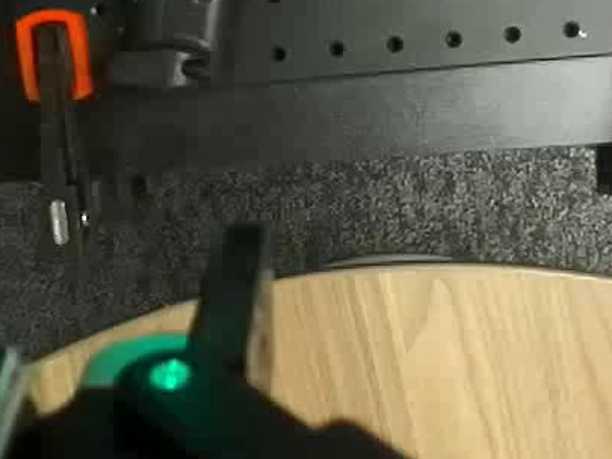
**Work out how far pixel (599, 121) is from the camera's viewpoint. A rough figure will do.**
about 17 inches

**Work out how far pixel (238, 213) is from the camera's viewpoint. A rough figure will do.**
about 53 inches

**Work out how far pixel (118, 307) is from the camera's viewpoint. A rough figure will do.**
about 55 inches

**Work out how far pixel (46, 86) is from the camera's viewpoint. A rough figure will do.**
about 18 inches

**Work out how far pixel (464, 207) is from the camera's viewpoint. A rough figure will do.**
about 52 inches

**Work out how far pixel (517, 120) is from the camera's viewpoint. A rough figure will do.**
about 18 inches

